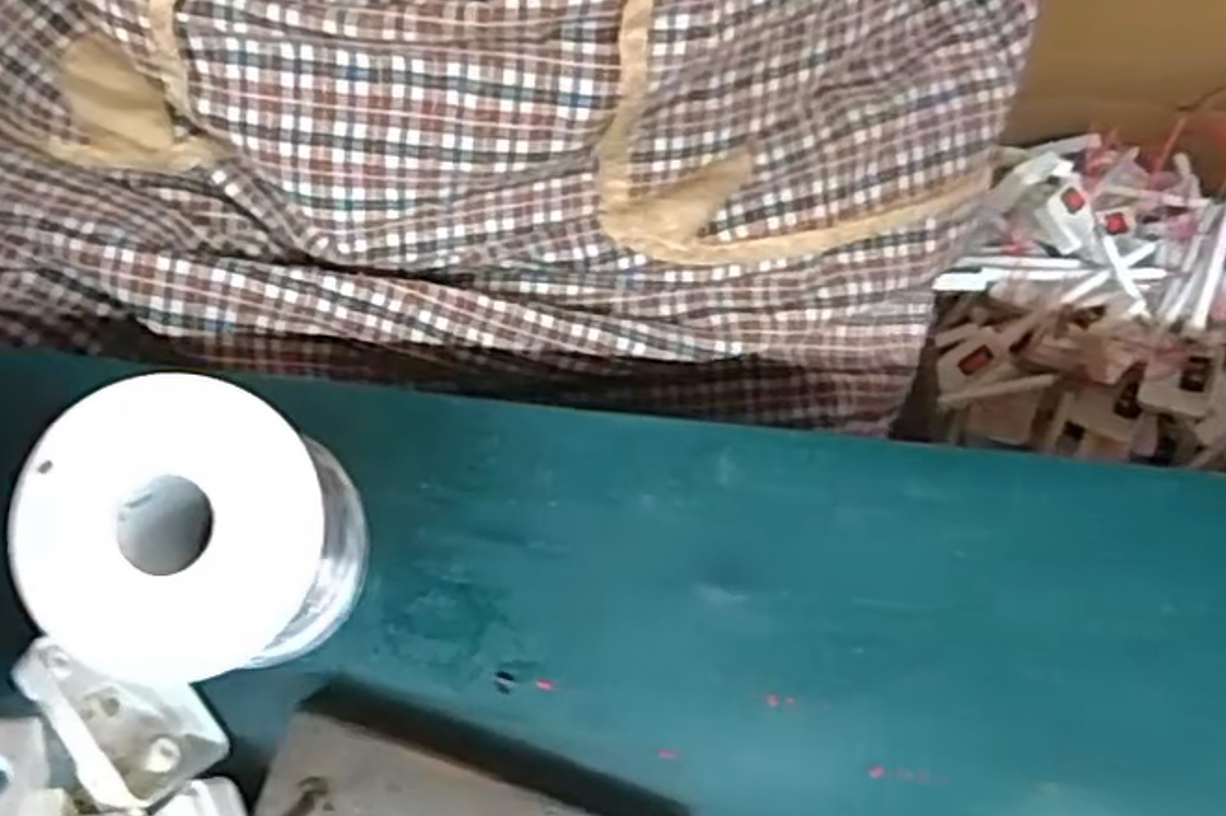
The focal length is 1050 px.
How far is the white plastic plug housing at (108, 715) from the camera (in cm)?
26.6
